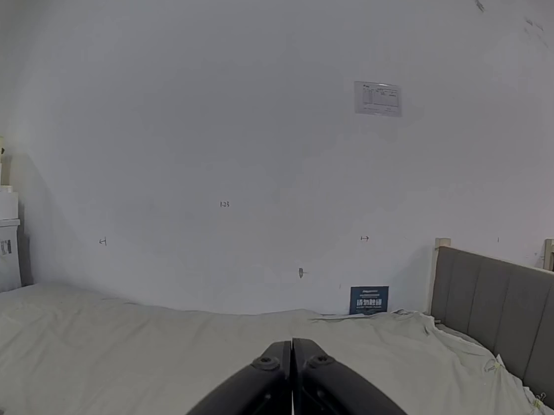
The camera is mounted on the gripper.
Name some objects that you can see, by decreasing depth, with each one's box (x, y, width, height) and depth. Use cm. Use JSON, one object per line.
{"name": "dark blue sign", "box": [350, 286, 39, 29], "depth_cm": 120.6}
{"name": "white paper notice", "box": [354, 81, 48, 36], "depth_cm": 117.9}

